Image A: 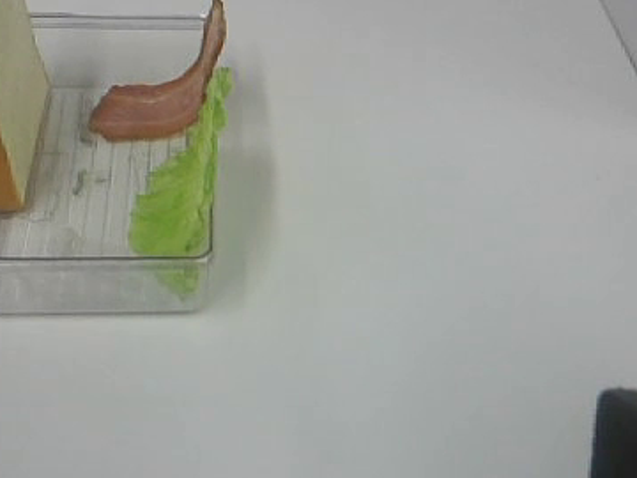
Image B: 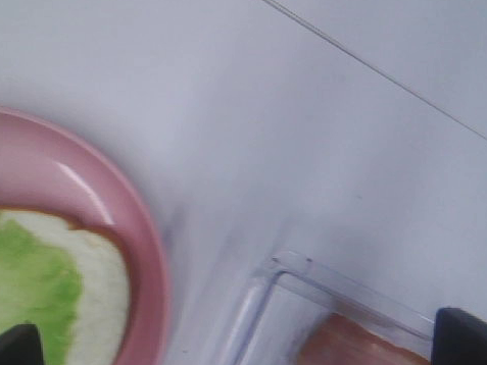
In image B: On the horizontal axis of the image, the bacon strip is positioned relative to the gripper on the right.
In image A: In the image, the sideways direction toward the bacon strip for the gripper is left.
